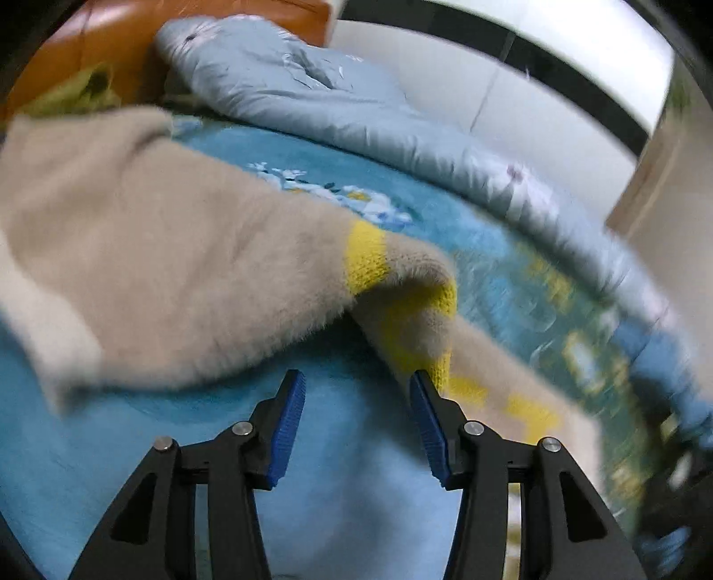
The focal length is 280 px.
[request] Estimate the distance from the camera to point (312, 413). Measure in cm. Number only.
[reply] 14.7
[request] What's the depth to point (330, 176)? Measure in cm. Number only.
[reply] 36.3
[request] What's the z-distance of point (467, 457) from the camera? Measure in cm. Number only.
[reply] 6.7
[request] If I'm looking through this camera, how far away is point (530, 184)? Measure in cm. Number only.
[reply] 39.8
[request] what depth is point (485, 367) at
Measure in cm. Number only.
[reply] 16.9
[request] Could you estimate how far point (549, 165) is from the camera? Measure in cm. Number only.
[reply] 107.5
[request] How much distance separates the camera from point (235, 321)? Measure in cm. Number only.
[reply] 12.0
